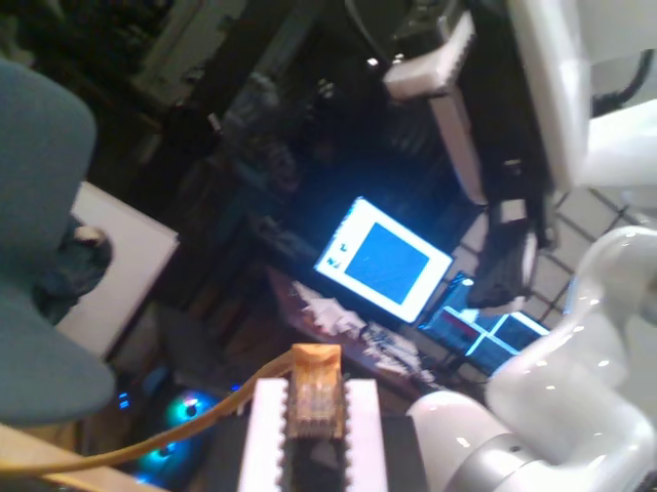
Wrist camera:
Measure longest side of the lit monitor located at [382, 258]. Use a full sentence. The object referred to as the lit monitor located at [382, 258] is roughly 0.4 m long.
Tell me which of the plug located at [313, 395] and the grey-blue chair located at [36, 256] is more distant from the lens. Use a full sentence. Comparing how far the plug located at [313, 395] and the grey-blue chair located at [36, 256] are from the camera, the farther is the grey-blue chair.
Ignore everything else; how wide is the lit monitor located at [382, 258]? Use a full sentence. Edge to edge, the lit monitor located at [382, 258] spans 0.3 m.
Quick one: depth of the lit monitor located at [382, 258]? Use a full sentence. The depth of the lit monitor located at [382, 258] is 2.2 m.
